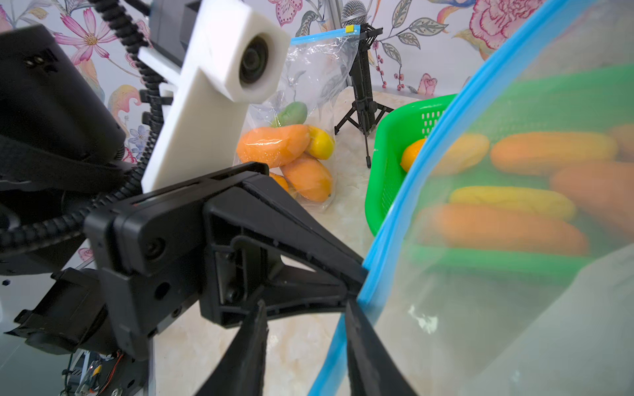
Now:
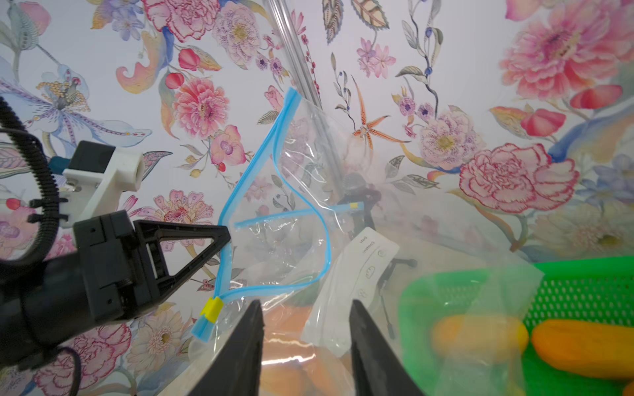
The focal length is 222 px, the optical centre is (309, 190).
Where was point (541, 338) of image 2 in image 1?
[500, 149]
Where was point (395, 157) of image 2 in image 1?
out of view
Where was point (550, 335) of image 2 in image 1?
[508, 143]
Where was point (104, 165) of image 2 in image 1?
moved
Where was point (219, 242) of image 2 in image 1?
moved
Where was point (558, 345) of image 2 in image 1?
[512, 149]
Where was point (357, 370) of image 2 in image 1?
on the gripper
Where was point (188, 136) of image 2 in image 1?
out of view
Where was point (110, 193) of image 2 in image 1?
moved
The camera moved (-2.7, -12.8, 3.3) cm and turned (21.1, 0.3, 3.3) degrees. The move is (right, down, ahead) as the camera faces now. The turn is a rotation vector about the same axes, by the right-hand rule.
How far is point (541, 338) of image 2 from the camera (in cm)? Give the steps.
In image 1: (500, 149)
Lens distortion: small, but non-square pixels can throw off triangulation
Depth ≈ 27.7 cm
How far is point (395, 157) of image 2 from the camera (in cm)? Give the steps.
In image 1: out of view, so can't triangulate
Depth ≈ 55.3 cm
